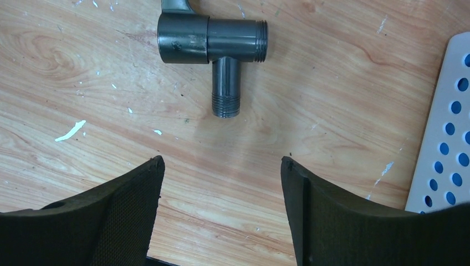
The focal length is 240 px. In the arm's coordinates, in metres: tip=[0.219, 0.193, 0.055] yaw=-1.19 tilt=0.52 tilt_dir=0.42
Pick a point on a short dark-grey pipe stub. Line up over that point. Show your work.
Short dark-grey pipe stub: pixel (199, 40)
Where the gripper would land: (226, 137)
Gap right in the image ≈ -0.014 m
Gap up in the image ≈ 0.072 m
Image right, in the arm's axes = (cos(yaw), sin(yaw)) = (cos(-1.19), sin(-1.19)) = (0.372, -0.928)
Image up, in the arm's axes = (-sin(yaw), cos(yaw)) = (0.928, 0.372)
Move = gap right * image right + gap up * image up = -0.014 * (0.372, -0.928) + 0.072 * (0.928, 0.372) = (0.062, 0.040) m
Target = tip + move = (0.219, 0.193) + (0.062, 0.040) = (0.281, 0.233) m
Length of the move = sqrt(0.062^2 + 0.040^2) = 0.074 m
Lined up already (within 0.02 m)? 0.074 >= 0.02, so no
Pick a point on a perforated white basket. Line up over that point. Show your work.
Perforated white basket: pixel (439, 190)
Where the gripper would land: (226, 137)
Gap right in the image ≈ 0.153 m
Gap up in the image ≈ -0.028 m
Image right, in the arm's axes = (cos(yaw), sin(yaw)) = (cos(-1.19), sin(-1.19)) = (0.372, -0.928)
Image up, in the arm's axes = (-sin(yaw), cos(yaw)) = (0.928, 0.372)
Move = gap right * image right + gap up * image up = 0.153 * (0.372, -0.928) + (-0.028) * (0.928, 0.372) = (0.031, -0.152) m
Target = tip + move = (0.219, 0.193) + (0.031, -0.152) = (0.250, 0.041) m
Length of the move = sqrt(0.031^2 + (-0.152)^2) = 0.155 m
Lined up already (within 0.02 m)? 0.155 >= 0.02, so no
